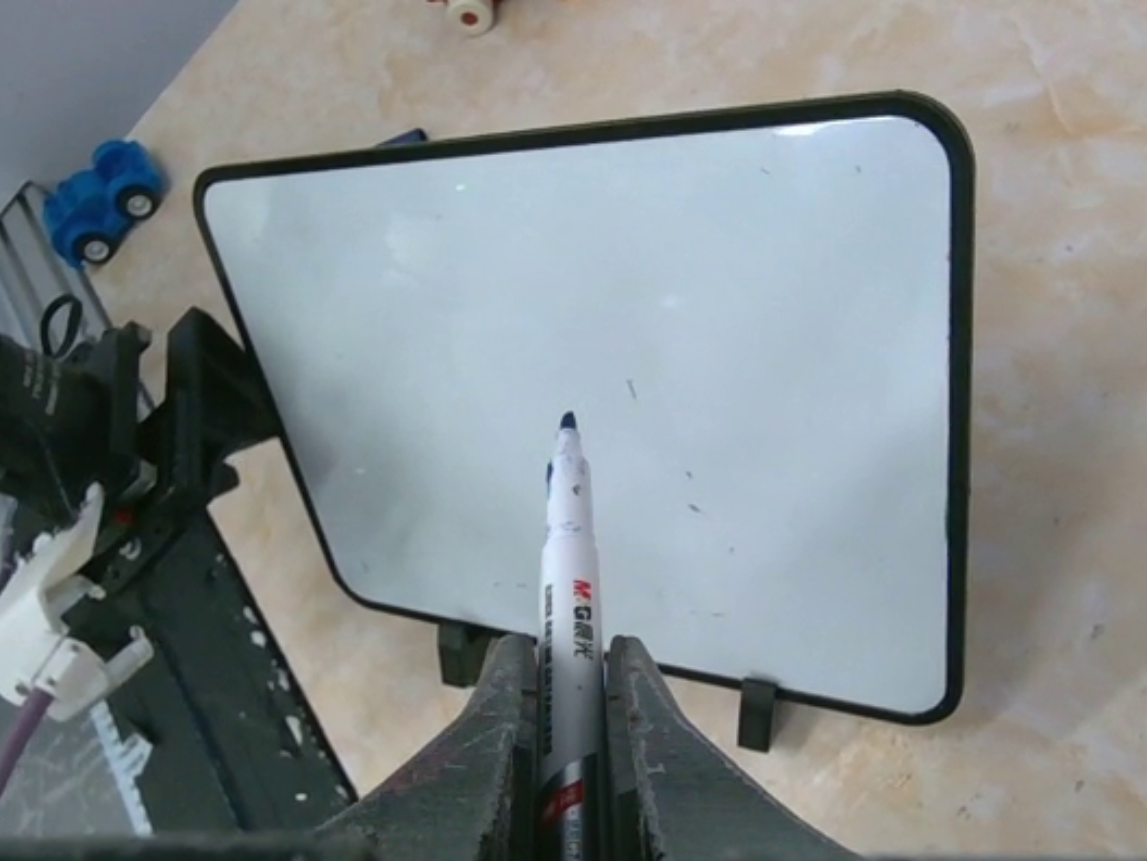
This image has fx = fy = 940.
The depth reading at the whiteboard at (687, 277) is 27.9 cm.
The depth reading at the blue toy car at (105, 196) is 66.3 cm.
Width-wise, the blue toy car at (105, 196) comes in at 5.2 cm.
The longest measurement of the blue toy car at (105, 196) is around 9.6 cm.
